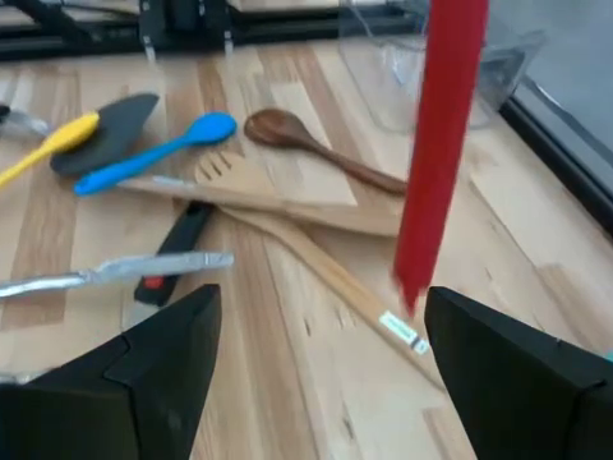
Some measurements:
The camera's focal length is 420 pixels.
Operator: In a 180-degree rotated copy of this photo, is the gripper to the left of the cutlery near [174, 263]?
Robot: yes
Operator: To drag the cutlery toward the middle of the image, which side of it do you hold, right or left?
Robot: right
